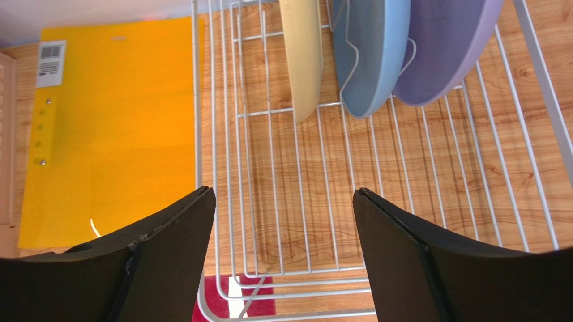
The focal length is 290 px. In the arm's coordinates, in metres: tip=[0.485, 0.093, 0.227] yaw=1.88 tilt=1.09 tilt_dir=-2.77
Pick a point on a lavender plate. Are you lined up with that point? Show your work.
Lavender plate: pixel (444, 47)
Going straight down, the gripper lands at: (305, 208)
Gap right in the image ≈ 0.132 m
Gap up in the image ≈ 0.133 m
Image right, in the arm's axes = (cos(yaw), sin(yaw)) = (cos(1.88), sin(1.88)) = (-0.304, 0.953)
Image up, in the arm's axes = (-sin(yaw), cos(yaw)) = (-0.953, -0.304)
Move = gap right × image right + gap up × image up = 0.132 × (-0.304, 0.953) + 0.133 × (-0.953, -0.304) = (-0.167, 0.085) m
Target = tip + move = (0.485, 0.093) + (-0.167, 0.085) = (0.318, 0.178) m
Distance to move = √((-0.167)² + 0.085²) = 0.187 m
Lined up (within 0.02 m)? 0.187 ≥ 0.02, so no
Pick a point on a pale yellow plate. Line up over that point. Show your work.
Pale yellow plate: pixel (303, 53)
Going straight down, the gripper lands at: (305, 208)
Gap right in the image ≈ 0.011 m
Gap up in the image ≈ 0.106 m
Image right, in the arm's axes = (cos(yaw), sin(yaw)) = (cos(1.88), sin(1.88)) = (-0.304, 0.953)
Image up, in the arm's axes = (-sin(yaw), cos(yaw)) = (-0.953, -0.304)
Move = gap right × image right + gap up × image up = 0.011 × (-0.304, 0.953) + 0.106 × (-0.953, -0.304) = (-0.104, -0.022) m
Target = tip + move = (0.485, 0.093) + (-0.104, -0.022) = (0.381, 0.071) m
Distance to move = √((-0.104)² + (-0.022)²) = 0.106 m
Lined up before moving (within 0.02 m)? 0.106 ≥ 0.02, so no
